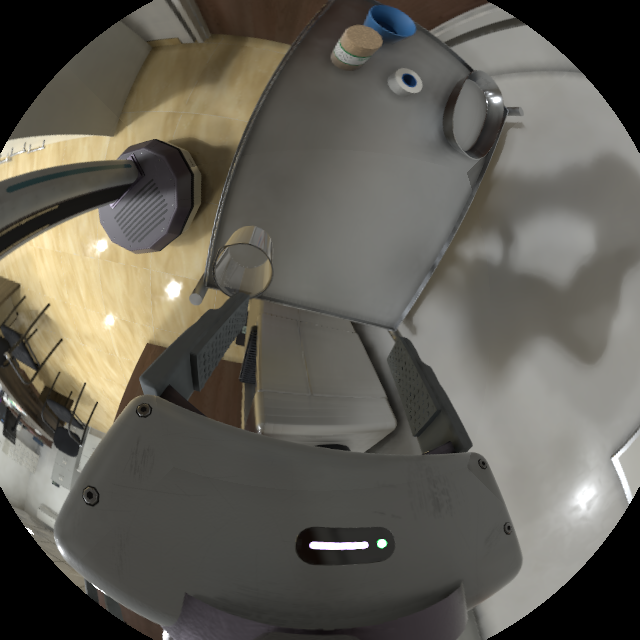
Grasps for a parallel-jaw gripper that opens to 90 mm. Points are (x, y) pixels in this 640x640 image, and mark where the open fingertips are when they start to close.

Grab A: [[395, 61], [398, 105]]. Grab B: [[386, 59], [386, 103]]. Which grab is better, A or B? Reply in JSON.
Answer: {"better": "A", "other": "slips"}

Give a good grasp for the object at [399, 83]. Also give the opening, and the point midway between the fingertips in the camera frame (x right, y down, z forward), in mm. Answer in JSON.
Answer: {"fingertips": [[387, 67], [415, 99]], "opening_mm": 67, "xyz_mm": [121, -350, 165]}

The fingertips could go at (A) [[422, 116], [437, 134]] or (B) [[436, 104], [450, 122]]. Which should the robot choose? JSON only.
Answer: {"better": "B", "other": "finger_hits_object"}

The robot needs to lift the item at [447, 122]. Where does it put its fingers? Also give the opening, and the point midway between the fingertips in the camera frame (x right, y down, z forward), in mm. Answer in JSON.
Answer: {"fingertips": [[433, 99], [456, 110]], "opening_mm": 51, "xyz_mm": [203, -348, 182]}

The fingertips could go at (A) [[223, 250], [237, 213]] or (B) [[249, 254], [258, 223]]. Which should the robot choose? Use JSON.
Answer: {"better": "B", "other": "blocked"}

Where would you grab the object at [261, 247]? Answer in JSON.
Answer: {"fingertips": [[249, 256], [258, 220]]}

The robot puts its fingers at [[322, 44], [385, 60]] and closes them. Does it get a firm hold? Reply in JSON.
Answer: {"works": true}

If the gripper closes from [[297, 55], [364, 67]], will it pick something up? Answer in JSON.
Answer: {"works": false, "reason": "slips"}

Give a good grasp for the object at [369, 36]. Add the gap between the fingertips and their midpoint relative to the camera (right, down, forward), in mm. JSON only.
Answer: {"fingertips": [[332, 36], [378, 59]], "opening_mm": 66, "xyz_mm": [45, -337, 107]}

